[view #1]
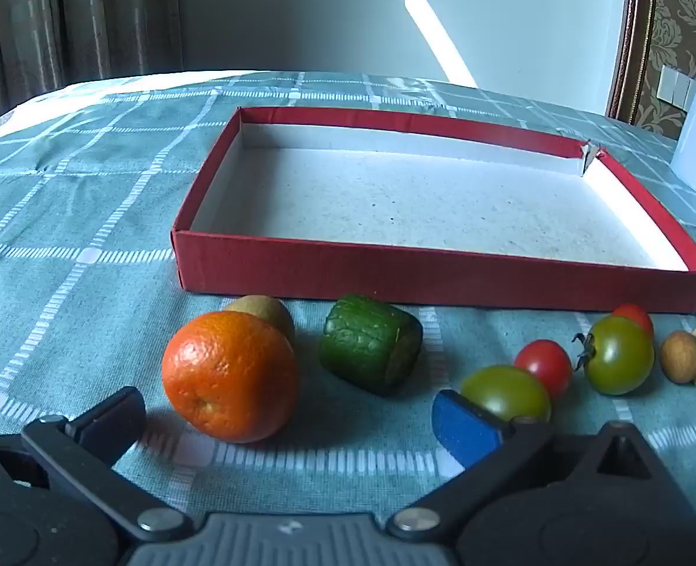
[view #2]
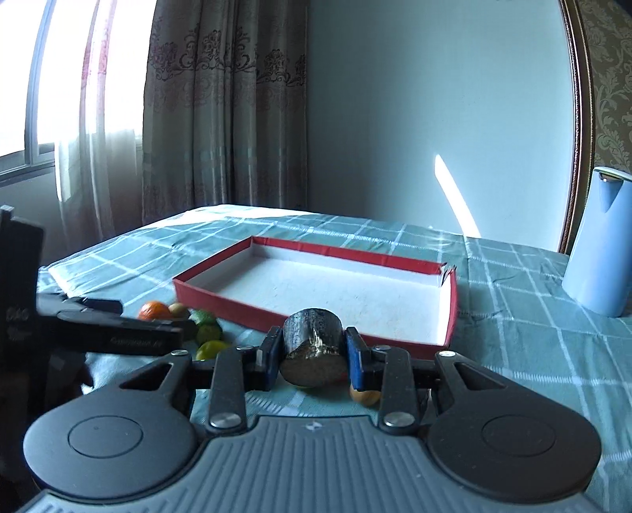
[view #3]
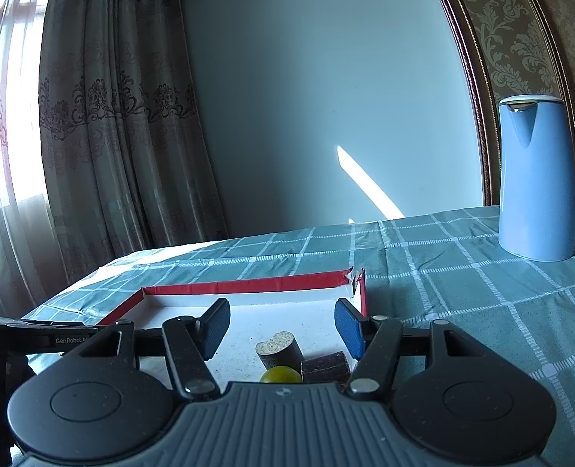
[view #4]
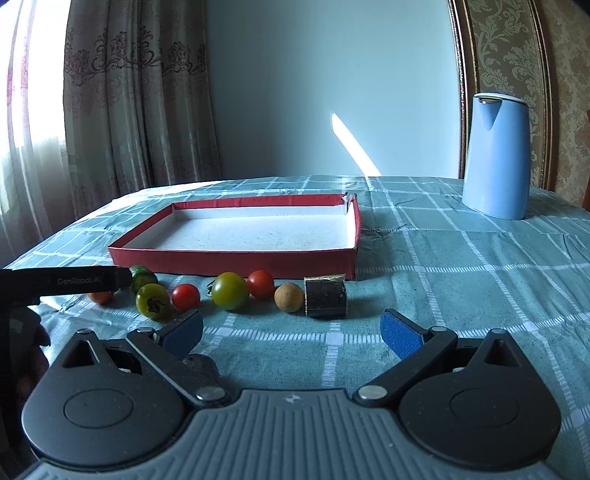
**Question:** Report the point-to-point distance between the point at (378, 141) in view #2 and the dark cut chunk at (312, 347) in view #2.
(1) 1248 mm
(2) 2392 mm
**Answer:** 1

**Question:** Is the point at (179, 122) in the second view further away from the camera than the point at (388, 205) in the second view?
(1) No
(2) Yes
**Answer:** 1

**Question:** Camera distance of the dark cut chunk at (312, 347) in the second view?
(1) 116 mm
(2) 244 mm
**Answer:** 1

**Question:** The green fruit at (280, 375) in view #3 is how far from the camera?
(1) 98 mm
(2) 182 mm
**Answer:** 2

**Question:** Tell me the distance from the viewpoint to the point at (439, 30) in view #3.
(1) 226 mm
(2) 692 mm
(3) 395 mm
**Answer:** 2

